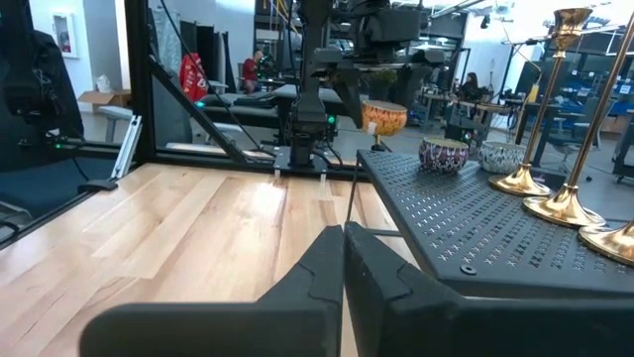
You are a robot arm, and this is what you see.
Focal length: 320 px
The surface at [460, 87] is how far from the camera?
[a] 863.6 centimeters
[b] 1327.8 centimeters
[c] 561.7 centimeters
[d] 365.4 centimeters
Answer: [d] 365.4 centimeters
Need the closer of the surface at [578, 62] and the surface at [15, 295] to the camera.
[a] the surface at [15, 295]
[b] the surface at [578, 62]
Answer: [a] the surface at [15, 295]
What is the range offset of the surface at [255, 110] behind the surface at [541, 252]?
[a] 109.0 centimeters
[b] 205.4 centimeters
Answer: [a] 109.0 centimeters
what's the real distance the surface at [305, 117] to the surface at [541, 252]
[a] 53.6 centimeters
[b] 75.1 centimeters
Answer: [a] 53.6 centimeters
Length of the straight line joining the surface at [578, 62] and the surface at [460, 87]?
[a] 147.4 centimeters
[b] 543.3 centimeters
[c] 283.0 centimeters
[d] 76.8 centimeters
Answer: [a] 147.4 centimeters
